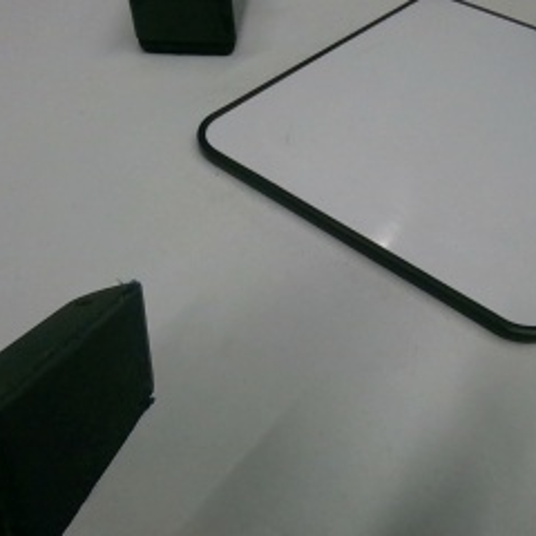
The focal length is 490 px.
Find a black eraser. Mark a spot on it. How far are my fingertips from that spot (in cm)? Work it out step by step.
Where the fingertips would meet: at (383, 300), depth ≈ 11.4 cm
Black eraser: at (182, 27), depth ≈ 23.6 cm
Ahead = object depth - fingertip depth = 23.6 - 11.4 = 12.2 cm
Right of the fingertips ≈ -8.8 cm
Down from the fingertips ≈ -12.5 cm
Total distance = √(ahead² + right² + down²) = √(12.2² + (-8.8)² + (-12.5)²) = 19.6 cm
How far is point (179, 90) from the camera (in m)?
0.227
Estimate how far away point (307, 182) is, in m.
0.187
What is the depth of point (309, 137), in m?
0.205
